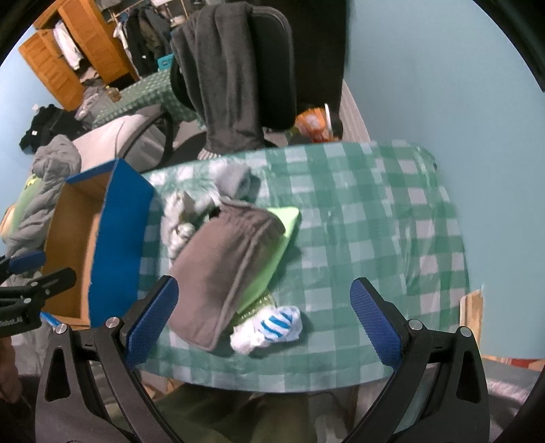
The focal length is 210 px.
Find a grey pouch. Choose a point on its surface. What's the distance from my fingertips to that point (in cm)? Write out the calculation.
Where the fingertips would meet: pixel (265, 278), depth ≈ 12.9 cm
Grey pouch: pixel (221, 269), depth ≈ 23.3 cm
Ahead = object depth - fingertip depth = 23.3 - 12.9 = 10.4 cm
Right of the fingertips ≈ -4.9 cm
Down from the fingertips ≈ 1.8 cm
Total distance = sqrt(ahead^2 + right^2 + down^2) = sqrt(10.4^2 + (-4.9)^2 + 1.8^2) = 11.6 cm
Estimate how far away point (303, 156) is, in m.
0.347
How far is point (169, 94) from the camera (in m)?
1.226
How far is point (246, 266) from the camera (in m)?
0.240
